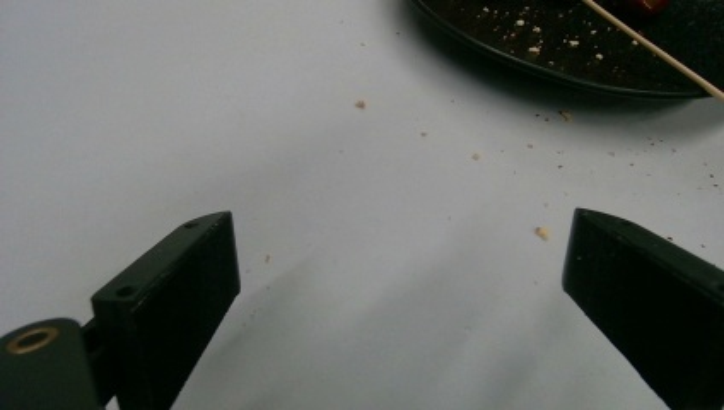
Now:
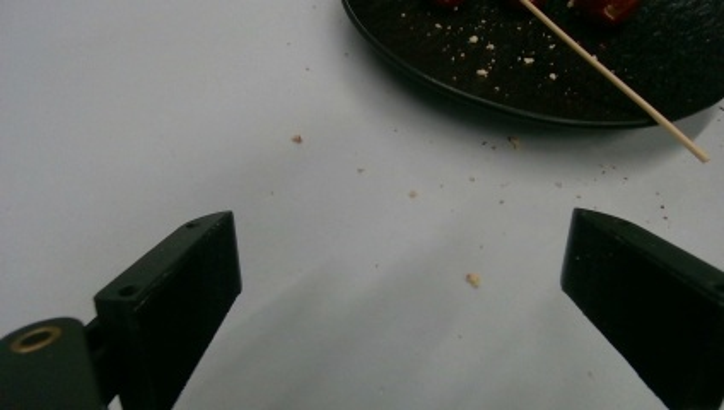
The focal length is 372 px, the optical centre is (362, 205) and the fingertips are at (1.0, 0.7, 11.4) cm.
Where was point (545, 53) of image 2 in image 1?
[588, 37]
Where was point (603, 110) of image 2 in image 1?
[654, 83]
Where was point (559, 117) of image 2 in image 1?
[614, 85]
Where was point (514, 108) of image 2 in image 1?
[570, 76]
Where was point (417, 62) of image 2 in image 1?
[475, 36]
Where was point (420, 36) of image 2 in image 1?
[471, 17]
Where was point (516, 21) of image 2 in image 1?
[557, 9]
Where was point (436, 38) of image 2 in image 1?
[486, 20]
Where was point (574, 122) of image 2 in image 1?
[630, 90]
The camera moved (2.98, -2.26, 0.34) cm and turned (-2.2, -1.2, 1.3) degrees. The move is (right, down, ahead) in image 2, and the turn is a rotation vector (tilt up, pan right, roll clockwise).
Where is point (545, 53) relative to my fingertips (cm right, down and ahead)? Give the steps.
In image 1: (588, 37)
Lens distortion: small
Without the rotation = (588, 37) rotated by (2.2, 1.2, -1.3) degrees = (599, 12)
Parallax in x = 599 − 545 = 54 px
Pixels from centre = 599 − 362 = 237 px
Depth = (focal length × move right − pixels from centre × move ahead) ÷ parallax = (372 × 2.98 − 237 × 0.34) ÷ 54 = (1108.56 − 80.58) ÷ 54 = 1027.98 ÷ 54 = 19.0 cm
Right of the camera = (x − centre x) × depth ÷ focal length = (545 − 362) × 19.0 ÷ 372 = 9.3 cm
Down from the camera = (y − centre y) × depth ÷ focal length = (53 − 205) × 19.0 ÷ 372 = -7.8 cm
From the fingertips = (right, down, depth) − fingertips = (9.3, -7.8, 19.0) − (1.0, 0.7, 11.4) = (8.3, -8.5, 7.6) cm
Between the fingers? no
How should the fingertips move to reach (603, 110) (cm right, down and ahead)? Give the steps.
In image 1: (654, 83)
Lens distortion: small
Without the rotation = (654, 83) rotated by (2.2, 1.2, -1.3) degrees = (668, 58)
Parallax in x = 668 − 603 = 65 px
Pixels from centre = 668 − 362 = 306 px
Depth = (focal length × move right − pixels from centre × move ahead) ÷ parallax = (372 × 2.98 − 306 × 0.34) ÷ 65 = (1108.56 − 104.04) ÷ 65 = 1004.52 ÷ 65 = 15.5 cm
Right of the camera ≈ 10.2 cm
Down from the camera ≈ -4.0 cm
From the fingertips = (right, down, depth) − fingertips = (10.2, -4.0, 15.5) − (1.0, 0.7, 11.4) = (9.2, -4.7, 4.1) cm
Between the fingers? no
